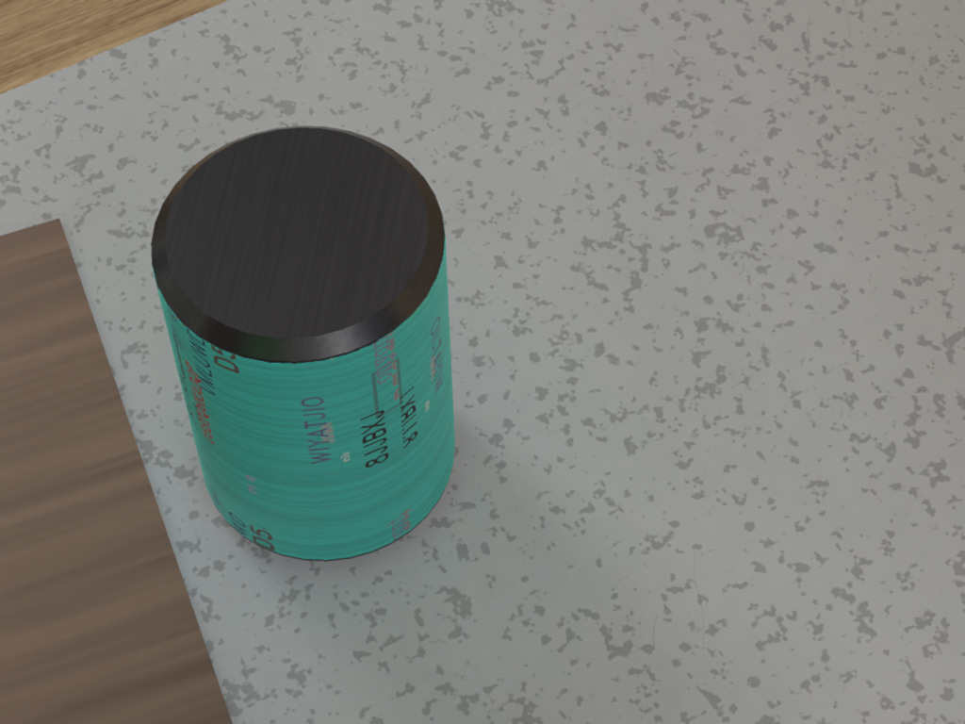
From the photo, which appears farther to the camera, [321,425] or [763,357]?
[763,357]

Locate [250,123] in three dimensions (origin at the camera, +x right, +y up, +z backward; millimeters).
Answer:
(-76, 78, -686)

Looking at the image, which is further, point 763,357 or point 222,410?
point 763,357

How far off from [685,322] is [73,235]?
195mm

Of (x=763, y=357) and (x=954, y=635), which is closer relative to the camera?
(x=954, y=635)

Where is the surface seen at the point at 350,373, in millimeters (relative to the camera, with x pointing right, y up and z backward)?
(-33, -3, -516)

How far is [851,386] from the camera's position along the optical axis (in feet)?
2.057

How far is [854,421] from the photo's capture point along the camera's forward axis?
620 millimetres

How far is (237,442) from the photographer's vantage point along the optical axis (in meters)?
0.547

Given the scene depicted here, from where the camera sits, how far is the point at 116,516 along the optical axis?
1.978 ft

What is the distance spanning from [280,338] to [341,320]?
0.015 meters

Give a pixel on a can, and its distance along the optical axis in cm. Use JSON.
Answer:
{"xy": [311, 337], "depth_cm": 50.6}

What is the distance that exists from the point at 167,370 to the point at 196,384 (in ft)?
0.324

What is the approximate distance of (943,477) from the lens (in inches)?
23.98

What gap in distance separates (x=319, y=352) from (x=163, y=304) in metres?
0.045

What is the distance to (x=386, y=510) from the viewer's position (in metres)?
0.578

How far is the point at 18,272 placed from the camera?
2.137ft

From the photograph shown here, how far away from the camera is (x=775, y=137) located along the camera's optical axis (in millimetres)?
680
